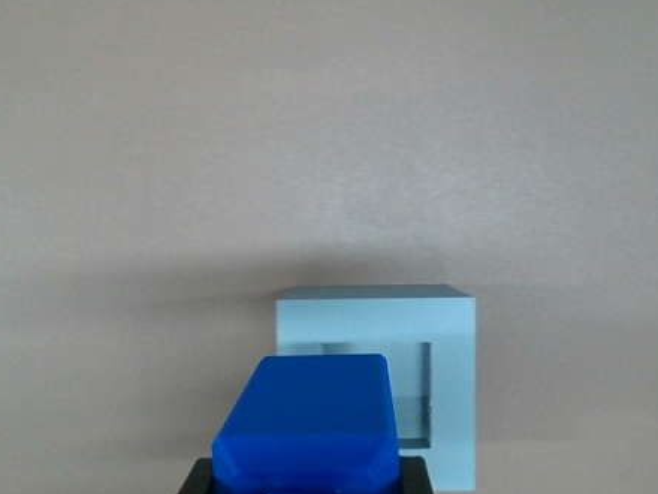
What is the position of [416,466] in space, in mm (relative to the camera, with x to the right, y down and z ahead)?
(21, 53, 135)

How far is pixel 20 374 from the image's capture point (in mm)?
345

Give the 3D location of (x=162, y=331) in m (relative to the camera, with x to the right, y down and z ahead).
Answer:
(-0.098, 0.050, 0.342)

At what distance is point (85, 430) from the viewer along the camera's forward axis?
13.56 inches

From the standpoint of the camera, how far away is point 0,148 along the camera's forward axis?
344 millimetres

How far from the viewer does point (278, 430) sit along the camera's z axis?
142mm

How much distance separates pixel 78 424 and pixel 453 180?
0.266m

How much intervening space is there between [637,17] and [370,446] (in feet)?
1.036

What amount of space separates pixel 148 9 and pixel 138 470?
10.69 inches

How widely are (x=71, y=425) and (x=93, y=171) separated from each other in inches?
5.99

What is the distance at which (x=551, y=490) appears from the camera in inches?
13.21

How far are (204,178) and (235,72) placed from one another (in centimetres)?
6.4

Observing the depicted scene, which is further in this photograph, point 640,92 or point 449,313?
point 640,92

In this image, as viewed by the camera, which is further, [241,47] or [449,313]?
[241,47]

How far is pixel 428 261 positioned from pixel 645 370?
146 millimetres

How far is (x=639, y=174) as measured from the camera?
333 mm

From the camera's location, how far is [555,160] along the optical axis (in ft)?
1.097

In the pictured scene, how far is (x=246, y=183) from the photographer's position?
340 millimetres

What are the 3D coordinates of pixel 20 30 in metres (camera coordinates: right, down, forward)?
(-0.178, -0.125, 0.343)

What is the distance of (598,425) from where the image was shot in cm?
33.4
